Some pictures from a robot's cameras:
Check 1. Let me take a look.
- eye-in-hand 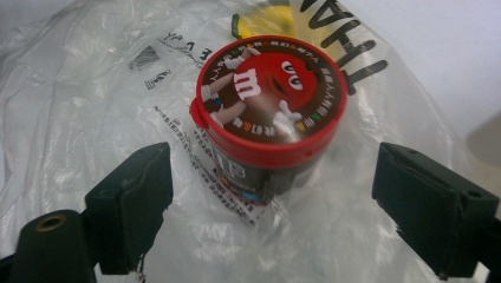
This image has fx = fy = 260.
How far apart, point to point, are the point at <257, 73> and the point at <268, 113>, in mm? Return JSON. {"result_mm": 21}
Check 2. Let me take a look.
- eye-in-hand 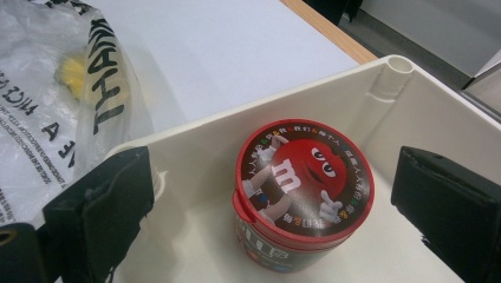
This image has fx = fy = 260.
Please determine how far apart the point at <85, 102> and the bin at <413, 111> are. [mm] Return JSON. {"result_mm": 234}
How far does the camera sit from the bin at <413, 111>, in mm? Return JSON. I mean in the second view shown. {"result_mm": 174}
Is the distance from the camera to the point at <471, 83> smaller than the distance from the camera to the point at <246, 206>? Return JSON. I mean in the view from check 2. {"result": false}
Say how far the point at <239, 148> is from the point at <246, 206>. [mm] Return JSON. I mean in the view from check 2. {"result_mm": 50}
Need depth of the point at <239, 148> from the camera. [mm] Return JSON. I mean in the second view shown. {"result_mm": 154}
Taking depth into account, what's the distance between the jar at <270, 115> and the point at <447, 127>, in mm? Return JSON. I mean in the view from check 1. {"result_mm": 86}
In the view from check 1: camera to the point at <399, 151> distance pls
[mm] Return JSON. {"result_mm": 84}
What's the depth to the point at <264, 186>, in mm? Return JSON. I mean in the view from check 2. {"result_mm": 112}
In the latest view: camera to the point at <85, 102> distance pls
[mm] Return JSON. {"result_mm": 188}
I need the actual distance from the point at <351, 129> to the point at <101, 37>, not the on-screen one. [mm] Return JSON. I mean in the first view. {"result_mm": 180}
